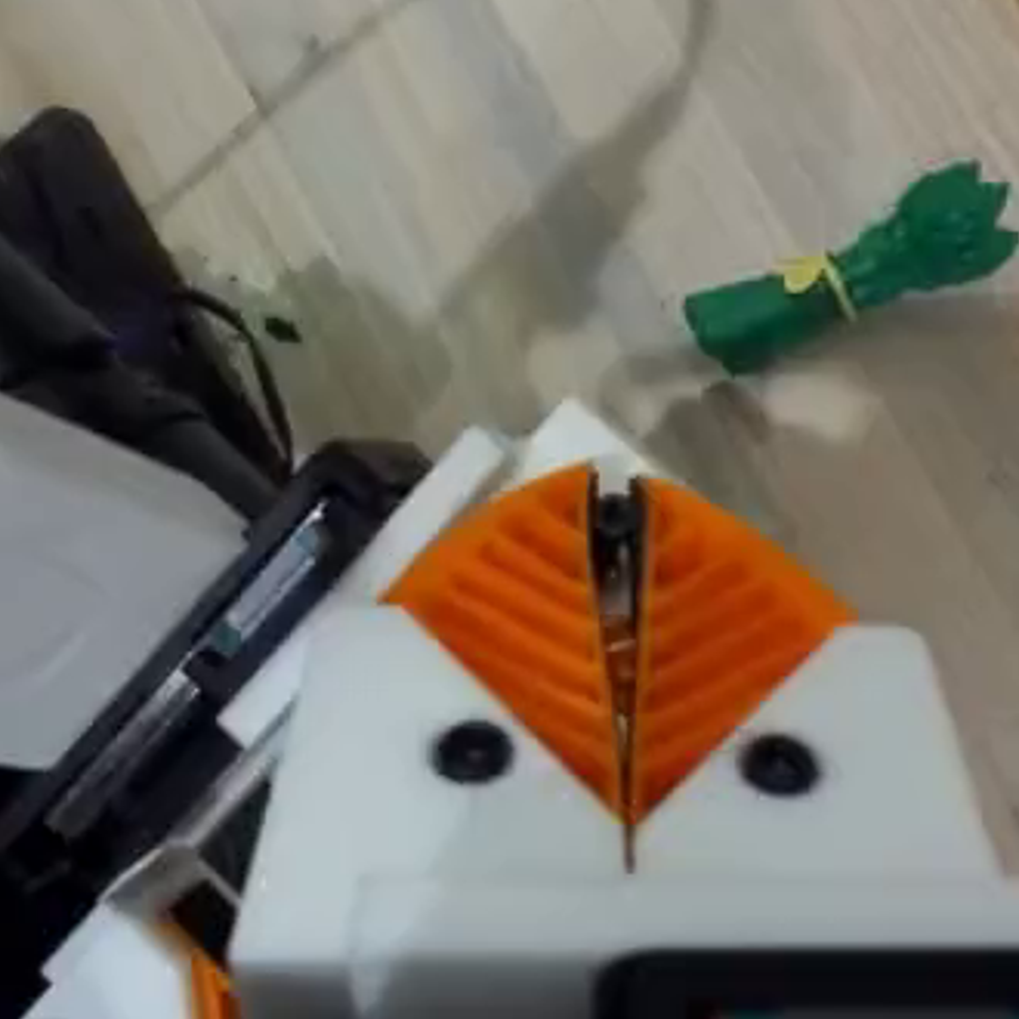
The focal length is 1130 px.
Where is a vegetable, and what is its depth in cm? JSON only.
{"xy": [853, 276], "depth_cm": 33.6}
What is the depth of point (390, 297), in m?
0.397
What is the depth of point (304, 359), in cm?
40.8
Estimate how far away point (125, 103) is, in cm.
41.4
